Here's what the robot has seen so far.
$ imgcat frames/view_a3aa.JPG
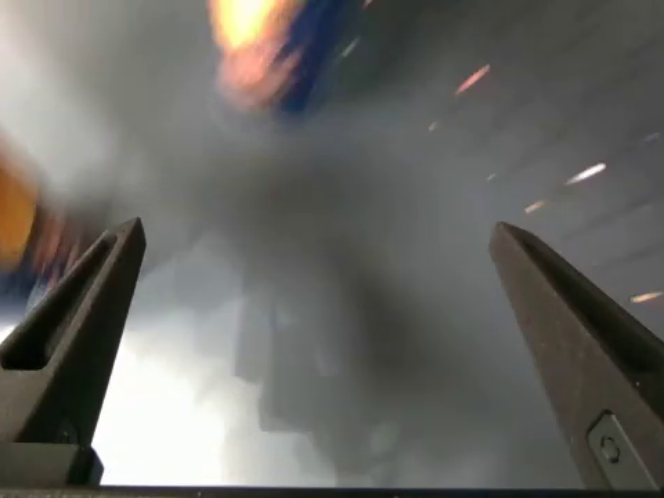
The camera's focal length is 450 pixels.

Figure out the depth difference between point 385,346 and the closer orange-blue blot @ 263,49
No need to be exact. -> The camera's distance to point 385,346 is greater than its distance to the orange-blue blot @ 263,49 by 46 mm.
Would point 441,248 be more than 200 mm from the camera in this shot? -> yep
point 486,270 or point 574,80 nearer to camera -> Of point 574,80 and point 486,270, the one nearer the lens is point 574,80.
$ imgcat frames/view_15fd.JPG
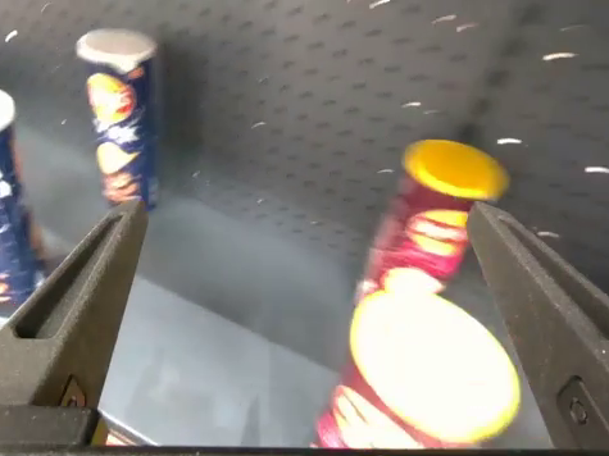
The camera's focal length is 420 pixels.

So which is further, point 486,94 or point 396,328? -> Seen from the camera, of point 486,94 and point 396,328 the further one is point 486,94.
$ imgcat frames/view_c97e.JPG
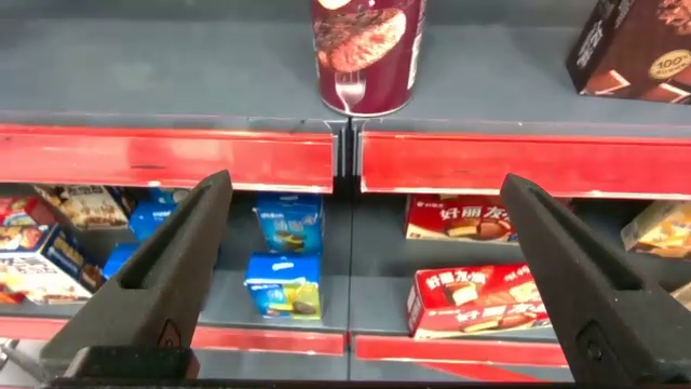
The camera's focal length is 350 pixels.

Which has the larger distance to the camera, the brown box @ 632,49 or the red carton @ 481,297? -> Given the brown box @ 632,49 and the red carton @ 481,297, the farther one from the lens is the red carton.
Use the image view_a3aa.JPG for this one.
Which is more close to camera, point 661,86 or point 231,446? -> In the comparison between point 661,86 and point 231,446, the closer to the camera is point 661,86.
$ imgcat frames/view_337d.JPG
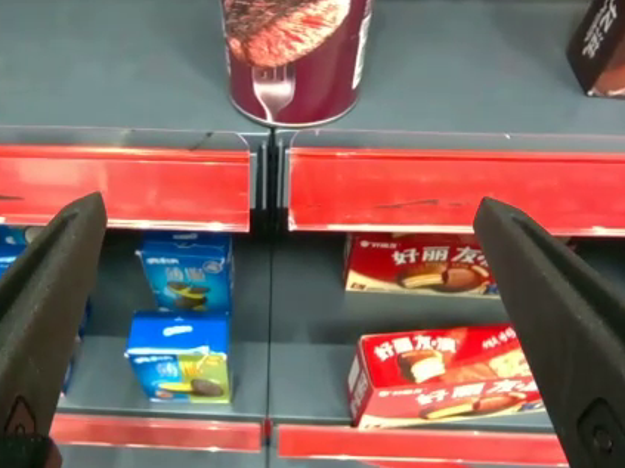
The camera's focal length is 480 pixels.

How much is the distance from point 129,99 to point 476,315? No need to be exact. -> Point 476,315 lies at a distance from point 129,99 of about 528 mm.
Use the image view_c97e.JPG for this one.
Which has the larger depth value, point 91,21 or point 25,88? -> Depth comparison of point 91,21 and point 25,88: the farther is point 91,21.
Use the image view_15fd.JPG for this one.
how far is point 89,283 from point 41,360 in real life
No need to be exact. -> The distance separating point 41,360 and point 89,283 is roughly 21 mm.
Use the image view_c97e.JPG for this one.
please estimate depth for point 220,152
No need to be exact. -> From the lens, point 220,152 is about 236 mm away.
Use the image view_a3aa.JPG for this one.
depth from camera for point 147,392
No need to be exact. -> From the lens, point 147,392 is about 232 mm away.
